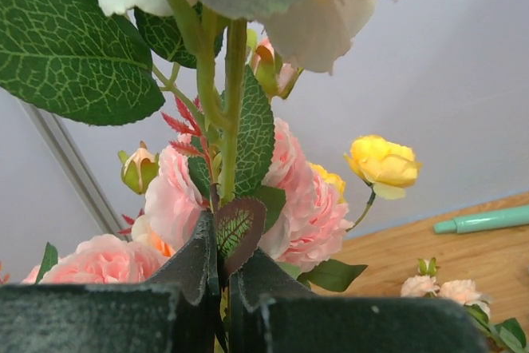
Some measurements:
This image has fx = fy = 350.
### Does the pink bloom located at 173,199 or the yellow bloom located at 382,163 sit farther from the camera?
the yellow bloom

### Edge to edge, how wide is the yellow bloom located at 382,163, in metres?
about 0.036m

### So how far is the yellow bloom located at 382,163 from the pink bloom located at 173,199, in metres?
about 0.177m

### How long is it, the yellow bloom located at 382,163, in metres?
about 0.052m

